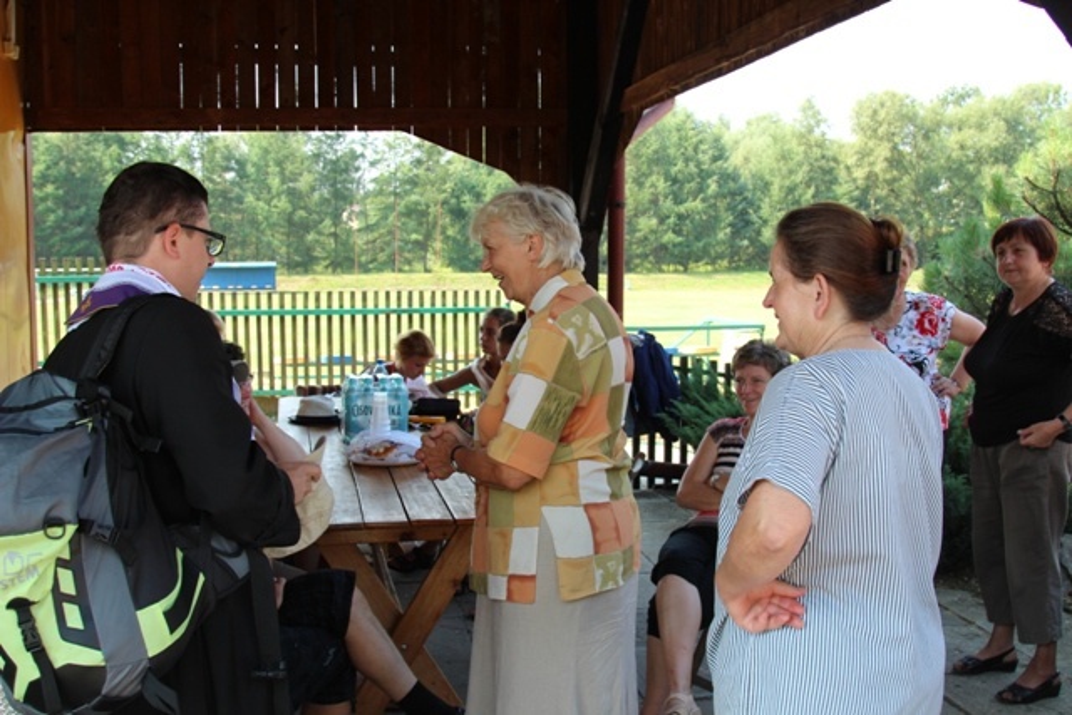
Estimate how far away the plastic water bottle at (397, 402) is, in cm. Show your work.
Endpoints: (396, 374), (401, 431)
True size ≈ 22.0 cm
Size in pixels = √((401 − 396)² + (431 − 374)²) = 57 px
Focal length ≈ 1200 px
Depth = focal length × true size / size in pixels = 1200 × 22.0 / 57 = 463.2 cm
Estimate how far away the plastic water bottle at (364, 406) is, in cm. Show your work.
Endpoints: (366, 374), (361, 431)
True size ≈ 21.1 cm
Size in pixels = √((366 − 361)² + (431 − 374)²) = 57 px
Depth = focal length × true size / size in pixels = 1200 × 21.1 / 57 = 444.2 cm
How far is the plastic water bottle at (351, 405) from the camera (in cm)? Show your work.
Endpoints: (349, 375), (349, 442)
True size ≈ 24.9 cm
Size in pixels = 442 − 375 = 67 px
Depth = focal length × true size / size in pixels = 1200 × 24.9 / 67 = 446.0 cm
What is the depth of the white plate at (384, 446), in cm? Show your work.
Endpoints: (348, 448), (419, 448)
True size ≈ 24.6 cm
Size in pixels = 419 − 348 = 71 px
Depth = focal length × true size / size in pixels = 1200 × 24.6 / 71 = 415.8 cm
